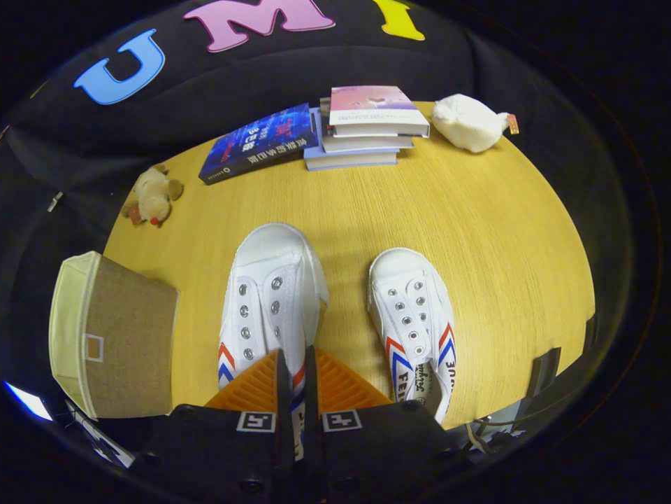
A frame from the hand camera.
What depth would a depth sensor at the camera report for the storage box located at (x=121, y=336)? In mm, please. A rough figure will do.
172 mm

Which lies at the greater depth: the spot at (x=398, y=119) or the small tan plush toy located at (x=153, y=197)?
the small tan plush toy located at (x=153, y=197)

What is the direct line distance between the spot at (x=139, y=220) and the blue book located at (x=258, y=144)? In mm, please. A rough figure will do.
364 mm

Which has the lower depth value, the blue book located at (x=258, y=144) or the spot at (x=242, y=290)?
the spot at (x=242, y=290)

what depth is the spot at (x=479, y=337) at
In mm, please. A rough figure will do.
232 mm

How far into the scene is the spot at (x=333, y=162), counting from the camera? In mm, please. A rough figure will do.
379 mm

